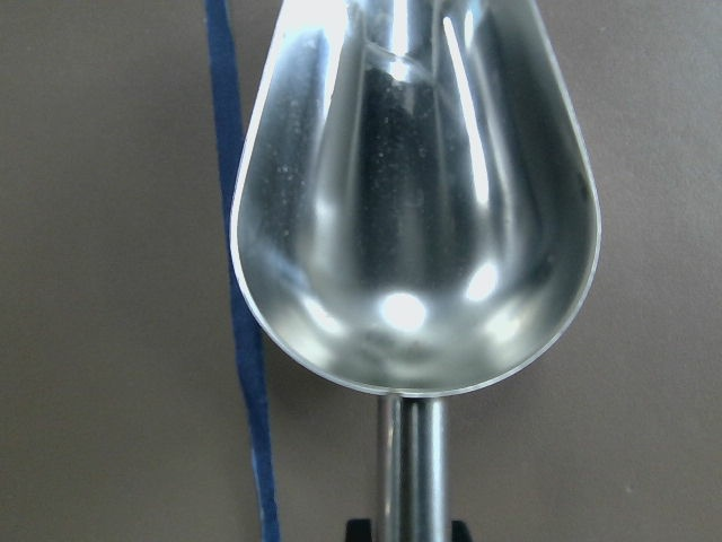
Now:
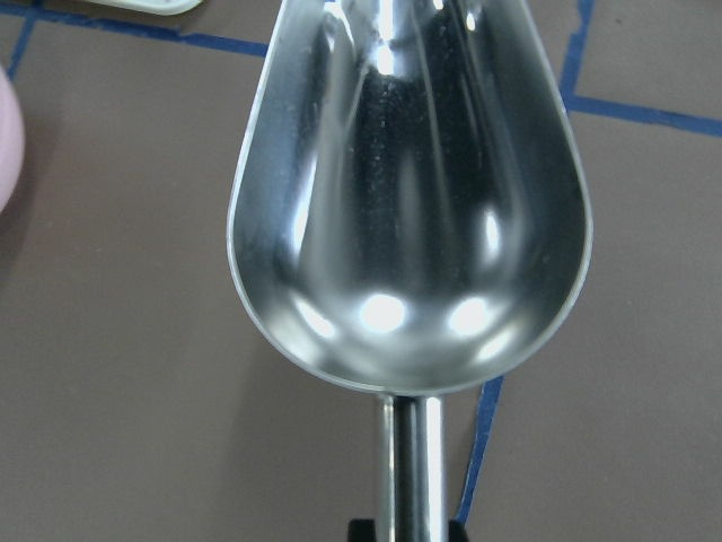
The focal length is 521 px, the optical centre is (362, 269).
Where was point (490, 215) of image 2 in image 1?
moved
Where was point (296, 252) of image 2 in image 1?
moved
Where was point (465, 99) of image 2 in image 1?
moved
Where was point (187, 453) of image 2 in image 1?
out of view
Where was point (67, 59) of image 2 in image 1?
out of view
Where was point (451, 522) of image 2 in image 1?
on the gripper
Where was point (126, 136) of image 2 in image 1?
out of view
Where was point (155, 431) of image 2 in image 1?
out of view
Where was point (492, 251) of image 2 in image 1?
moved
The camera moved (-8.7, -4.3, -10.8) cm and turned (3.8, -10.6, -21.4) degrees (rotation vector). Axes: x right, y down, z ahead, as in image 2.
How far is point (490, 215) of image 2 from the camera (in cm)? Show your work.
Same point in image 1: it moved, so can't triangulate
Estimated depth ≈ 11.1 cm
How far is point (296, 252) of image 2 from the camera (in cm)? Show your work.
Same point in image 1: it moved, so can't triangulate
Estimated depth ≈ 11.2 cm
